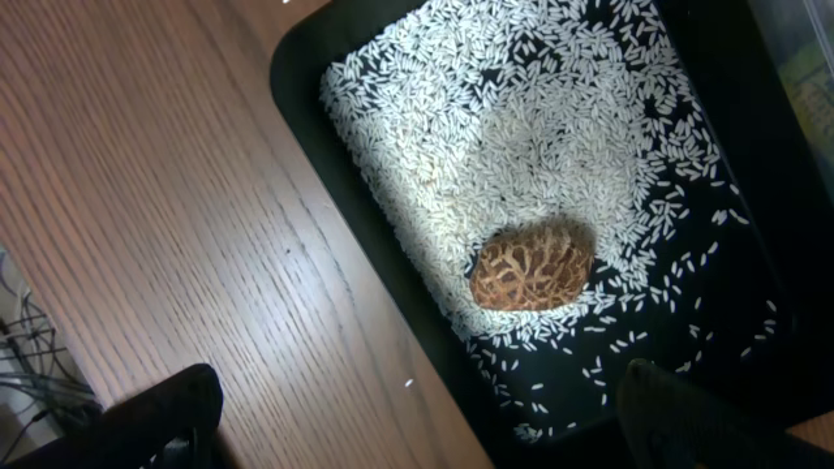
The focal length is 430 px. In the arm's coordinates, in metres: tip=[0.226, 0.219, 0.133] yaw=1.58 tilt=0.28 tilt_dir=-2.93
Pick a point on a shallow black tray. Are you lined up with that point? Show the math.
Shallow black tray: pixel (777, 383)
Where the gripper would land: (433, 252)
Gap right in the image ≈ 0.186 m
Gap up in the image ≈ -0.066 m
Image right, in the arm's axes = (cos(yaw), sin(yaw)) = (cos(1.58), sin(1.58)) = (-0.009, 1.000)
Image up, in the arm's axes = (-sin(yaw), cos(yaw)) = (-1.000, -0.009)
Move = gap right · image right + gap up · image up = 0.186 · (-0.009, 1.000) + (-0.066) · (-1.000, -0.009) = (0.064, 0.187) m
Target = tip + move = (0.226, 0.219) + (0.064, 0.187) = (0.290, 0.406) m
Length of the move = √(0.064² + 0.187²) = 0.198 m
Lined up (within 0.02 m)? 0.198 ≥ 0.02, so no
